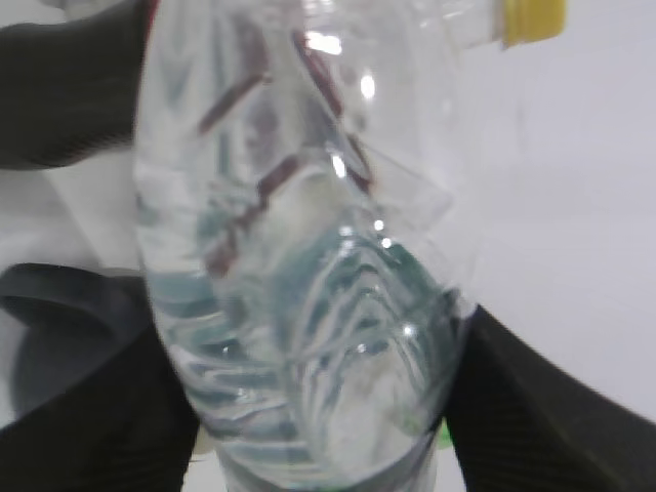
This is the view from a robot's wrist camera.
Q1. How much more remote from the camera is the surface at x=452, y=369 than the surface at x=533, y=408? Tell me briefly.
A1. That's about 34 millimetres.

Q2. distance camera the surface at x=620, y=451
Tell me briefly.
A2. I'd estimate 62 millimetres.

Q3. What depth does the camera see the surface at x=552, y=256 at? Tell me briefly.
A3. I'd estimate 410 millimetres.

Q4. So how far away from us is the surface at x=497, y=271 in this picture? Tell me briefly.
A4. About 419 millimetres.

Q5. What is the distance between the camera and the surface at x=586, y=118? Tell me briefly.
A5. About 414 millimetres from the camera.

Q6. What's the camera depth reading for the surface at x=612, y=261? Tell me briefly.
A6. Close to 399 millimetres.

